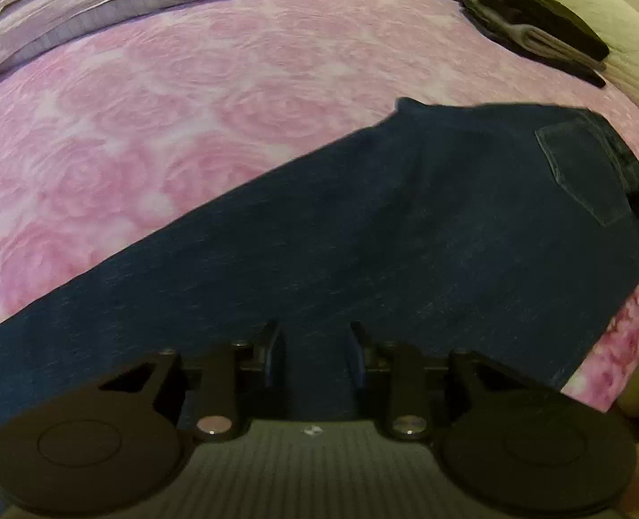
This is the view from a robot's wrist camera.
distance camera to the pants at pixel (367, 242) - 19.4 cm
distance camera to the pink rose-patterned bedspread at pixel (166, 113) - 28.9 cm
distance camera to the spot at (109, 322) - 15.5 cm
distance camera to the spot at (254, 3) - 48.3 cm
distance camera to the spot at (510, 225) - 21.1 cm
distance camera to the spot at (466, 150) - 24.3 cm
